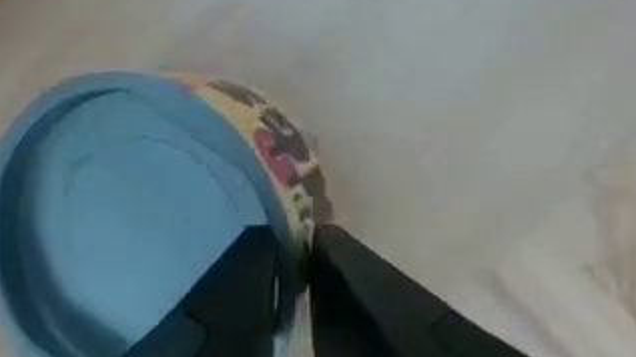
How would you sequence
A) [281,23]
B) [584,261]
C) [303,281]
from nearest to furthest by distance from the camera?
[303,281], [281,23], [584,261]

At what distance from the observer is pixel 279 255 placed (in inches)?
4.06

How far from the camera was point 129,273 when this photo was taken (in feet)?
0.397

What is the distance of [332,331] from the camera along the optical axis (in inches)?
3.63

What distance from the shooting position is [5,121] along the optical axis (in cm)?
14.8

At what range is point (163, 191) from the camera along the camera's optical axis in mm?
116

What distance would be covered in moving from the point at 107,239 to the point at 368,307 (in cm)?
6.3

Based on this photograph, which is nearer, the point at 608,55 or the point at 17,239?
the point at 17,239

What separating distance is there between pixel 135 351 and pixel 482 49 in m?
0.116

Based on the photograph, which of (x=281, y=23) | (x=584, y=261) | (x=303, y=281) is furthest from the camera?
(x=584, y=261)

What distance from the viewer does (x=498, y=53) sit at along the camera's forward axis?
6.08 inches

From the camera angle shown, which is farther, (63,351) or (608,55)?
(608,55)

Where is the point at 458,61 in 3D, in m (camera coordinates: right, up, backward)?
(0.032, 0.027, -0.154)

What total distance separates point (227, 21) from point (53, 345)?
3.16 inches

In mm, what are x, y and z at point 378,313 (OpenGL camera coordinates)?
(6, -15, -76)

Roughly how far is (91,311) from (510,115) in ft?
0.336

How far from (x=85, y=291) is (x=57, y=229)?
0.013m

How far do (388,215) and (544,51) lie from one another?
52mm

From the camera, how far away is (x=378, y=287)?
83 millimetres

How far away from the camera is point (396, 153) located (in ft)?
0.511

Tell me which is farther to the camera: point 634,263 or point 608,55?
point 634,263

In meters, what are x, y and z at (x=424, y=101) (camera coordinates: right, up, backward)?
(0.024, 0.018, -0.155)

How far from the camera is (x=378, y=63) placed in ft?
0.501
